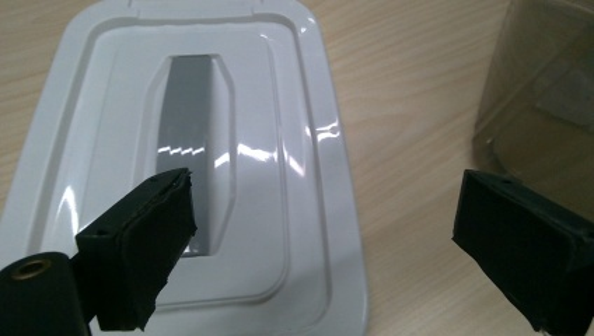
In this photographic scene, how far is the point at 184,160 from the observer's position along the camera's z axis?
160 millimetres

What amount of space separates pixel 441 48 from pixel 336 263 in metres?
0.177

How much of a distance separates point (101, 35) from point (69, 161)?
93 millimetres

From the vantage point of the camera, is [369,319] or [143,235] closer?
[143,235]

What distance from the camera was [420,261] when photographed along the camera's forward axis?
6.27 inches

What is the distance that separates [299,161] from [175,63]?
0.099 metres

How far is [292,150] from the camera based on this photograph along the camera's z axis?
0.175 m

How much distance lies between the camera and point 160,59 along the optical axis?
195 millimetres

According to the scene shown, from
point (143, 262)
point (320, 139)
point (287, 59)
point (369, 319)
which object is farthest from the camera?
point (287, 59)

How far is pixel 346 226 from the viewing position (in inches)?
6.06

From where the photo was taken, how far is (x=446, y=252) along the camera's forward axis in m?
0.162

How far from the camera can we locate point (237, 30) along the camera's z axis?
20.9 centimetres

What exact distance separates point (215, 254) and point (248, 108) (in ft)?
0.282

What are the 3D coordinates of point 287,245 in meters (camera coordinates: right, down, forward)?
(-0.005, 0.039, 0.153)

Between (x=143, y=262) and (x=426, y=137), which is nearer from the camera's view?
(x=143, y=262)

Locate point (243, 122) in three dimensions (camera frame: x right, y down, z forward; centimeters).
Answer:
(-3.2, -2.7, 17.9)

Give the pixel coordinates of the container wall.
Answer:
(554, 105)

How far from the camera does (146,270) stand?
69mm
